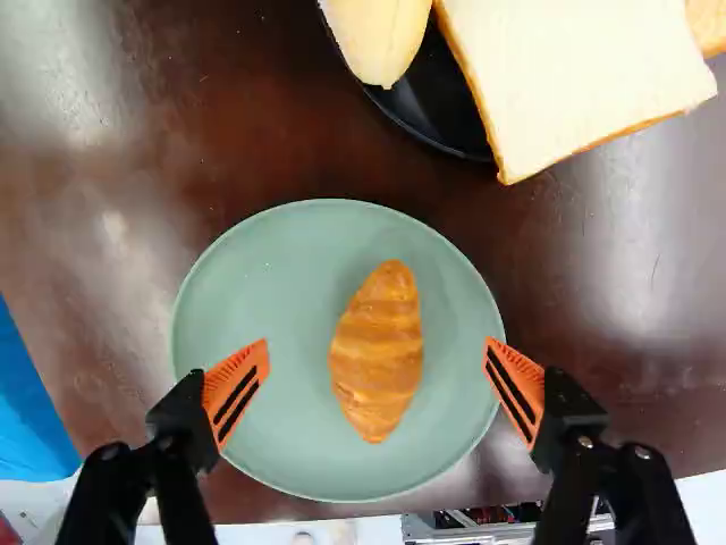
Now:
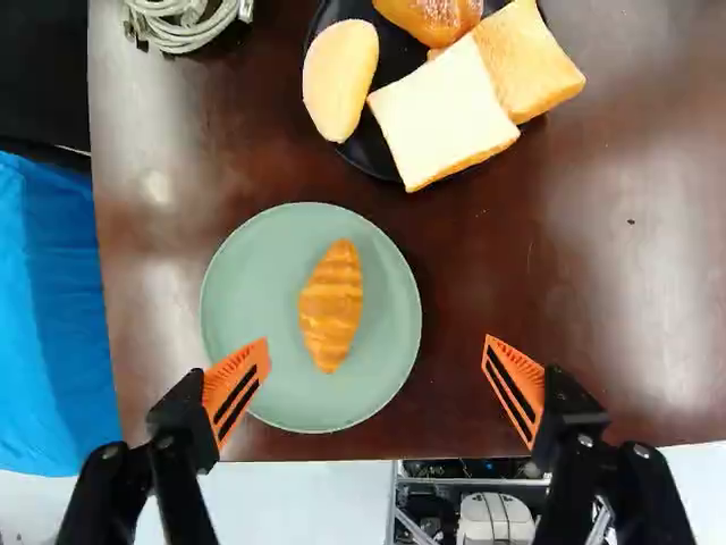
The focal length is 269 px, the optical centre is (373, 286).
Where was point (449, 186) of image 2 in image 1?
[557, 167]
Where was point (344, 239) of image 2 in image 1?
[394, 261]
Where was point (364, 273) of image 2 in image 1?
[423, 311]
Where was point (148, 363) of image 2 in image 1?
[112, 427]
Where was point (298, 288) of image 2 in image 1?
[320, 330]
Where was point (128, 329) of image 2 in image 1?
[71, 386]
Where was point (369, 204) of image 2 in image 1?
[425, 197]
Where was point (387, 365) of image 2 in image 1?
[451, 424]
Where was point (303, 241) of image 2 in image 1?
[323, 261]
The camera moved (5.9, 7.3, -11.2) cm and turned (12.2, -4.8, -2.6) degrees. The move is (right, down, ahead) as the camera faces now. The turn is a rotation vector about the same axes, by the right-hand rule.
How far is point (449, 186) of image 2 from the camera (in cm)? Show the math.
Same point in image 1: (557, 167)
Lens distortion: small
With the camera's turn undone = (557, 167) rotated by (-12.2, 4.8, 2.6) degrees = (582, 234)
Parallax in x = 582 − 449 = 133 px
Pixels from centre = 582 − 373 = 209 px
Depth = (focal length × move right − pixels from centre × move ahead) / parallax = (269 × 5.9 − 209 × (-11.2)) / 133 = (1587.1 − (-2340.8)) / 133 = 3927.9 / 133 = 29.5 cm
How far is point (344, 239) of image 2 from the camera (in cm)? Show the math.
Same point in image 1: (394, 261)
Lens distortion: small
With the camera's turn undone = (394, 261) rotated by (-12.2, 4.8, 2.6) degrees = (417, 320)
Parallax in y = 320 − 239 = 81 px
Pixels from centre = 320 − 286 = 34 px
Depth = (focal length × move down − pixels from centre × move ahead) / parallax = (269 × 7.3 − 34 × (-11.2)) / 81 = (1963.7 − (-380.8)) / 81 = 2344.5 / 81 = 28.9 cm
